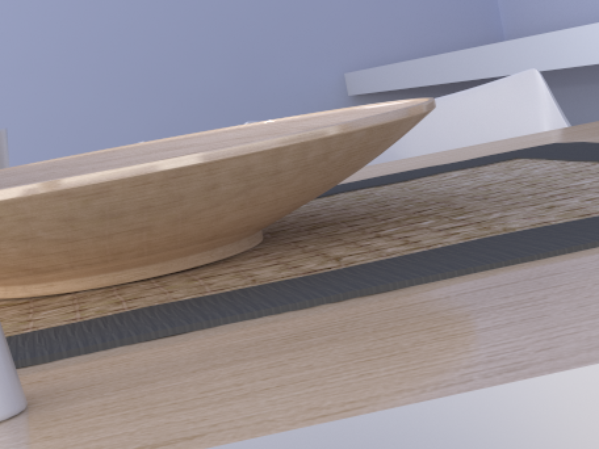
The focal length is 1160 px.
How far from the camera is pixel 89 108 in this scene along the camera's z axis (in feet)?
9.91

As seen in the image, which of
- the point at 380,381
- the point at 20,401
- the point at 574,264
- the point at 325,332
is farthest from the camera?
the point at 574,264

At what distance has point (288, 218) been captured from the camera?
0.98 meters

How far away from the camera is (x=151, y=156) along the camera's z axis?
1076 millimetres

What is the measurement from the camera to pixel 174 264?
768 millimetres

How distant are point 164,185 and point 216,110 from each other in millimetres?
2480

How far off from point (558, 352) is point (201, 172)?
26cm

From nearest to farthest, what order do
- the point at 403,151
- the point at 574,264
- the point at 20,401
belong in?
the point at 20,401 → the point at 574,264 → the point at 403,151

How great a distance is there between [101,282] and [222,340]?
231mm

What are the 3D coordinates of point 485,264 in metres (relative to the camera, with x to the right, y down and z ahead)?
(0.09, 0.02, 0.61)

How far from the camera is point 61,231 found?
0.66 meters

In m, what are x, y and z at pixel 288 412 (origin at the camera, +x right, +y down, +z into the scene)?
(0.00, 0.06, 0.41)

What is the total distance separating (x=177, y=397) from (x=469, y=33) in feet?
9.50

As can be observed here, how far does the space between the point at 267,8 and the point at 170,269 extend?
7.93 ft

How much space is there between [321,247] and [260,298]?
0.17m

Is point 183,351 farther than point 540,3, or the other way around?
point 540,3

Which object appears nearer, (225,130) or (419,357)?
(419,357)

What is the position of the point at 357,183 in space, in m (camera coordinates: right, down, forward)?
(0.06, -0.04, 1.18)

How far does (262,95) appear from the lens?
312 centimetres

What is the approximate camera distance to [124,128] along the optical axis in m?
3.04

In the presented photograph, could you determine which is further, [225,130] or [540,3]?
[540,3]

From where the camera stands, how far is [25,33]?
9.73 ft

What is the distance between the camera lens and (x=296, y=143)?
25.9 inches
